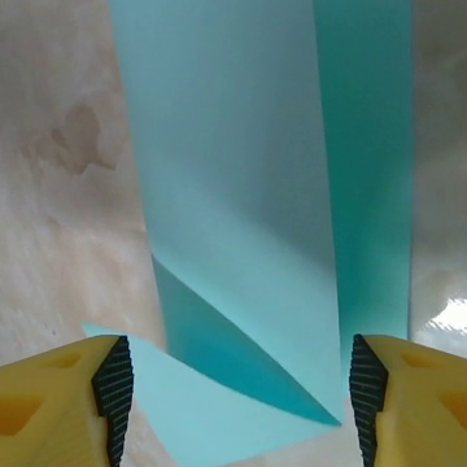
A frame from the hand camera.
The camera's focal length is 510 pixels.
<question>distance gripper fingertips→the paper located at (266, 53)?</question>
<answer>About 2.8 in</answer>
